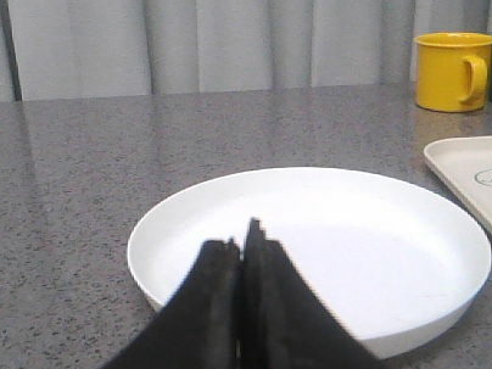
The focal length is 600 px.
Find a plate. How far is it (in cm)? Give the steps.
Pixel: (396, 261)
Edges: (145, 215), (479, 287)
Size in pixels = √((479 - 145)² + (287 - 215)²) = 342 px
Physical size ≈ 18.0 cm
Distance from the camera = focal length · physical size / size in pixels = 600 · 18.0 / 342 = 31.6 cm
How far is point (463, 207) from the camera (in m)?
0.387
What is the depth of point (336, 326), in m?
0.086
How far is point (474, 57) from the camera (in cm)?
56.4
